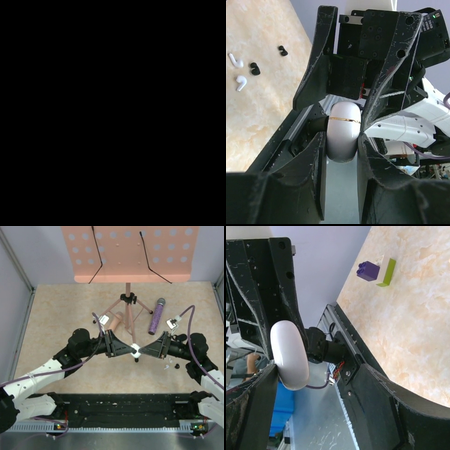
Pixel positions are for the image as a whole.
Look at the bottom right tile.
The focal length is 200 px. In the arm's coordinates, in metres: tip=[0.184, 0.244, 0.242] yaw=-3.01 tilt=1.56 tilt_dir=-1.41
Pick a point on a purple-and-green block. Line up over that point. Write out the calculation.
Purple-and-green block: at (374, 270)
Going straight down, the gripper lands at: (319, 367)
Error right in the image ~ -0.068 m, after correcting for the viewing angle (in raw pixels, the point is right of the landing spot)
Error up in the image ~ 0.348 m
Image right, in the arm's axes = (cos(yaw), sin(yaw)) = (cos(-3.01), sin(-3.01)) = (-0.991, -0.131)
Image up, in the arm's axes = (-sin(yaw), cos(yaw)) = (0.131, -0.991)
Move = error right * image right + error up * image up = -0.068 * (-0.991, -0.131) + 0.348 * (0.131, -0.991) = (0.113, -0.336) m
Target = tip + move = (0.184, 0.244) + (0.113, -0.336) = (0.297, -0.092) m
Distance to move = sqrt(0.113**2 + (-0.336)**2) = 0.354 m
Lined up before the move (within 0.02 m)? 0.354 >= 0.02, so no
